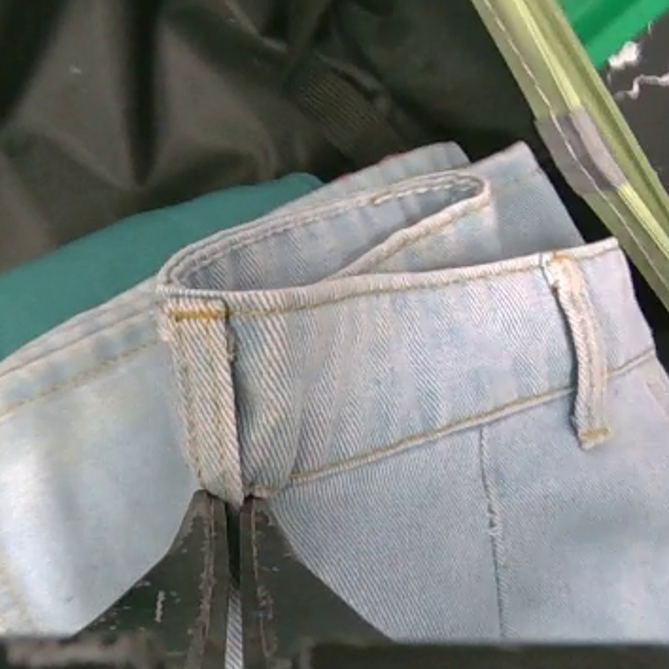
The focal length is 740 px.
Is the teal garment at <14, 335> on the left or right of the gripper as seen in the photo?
Left
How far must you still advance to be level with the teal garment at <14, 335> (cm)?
~9.7 cm
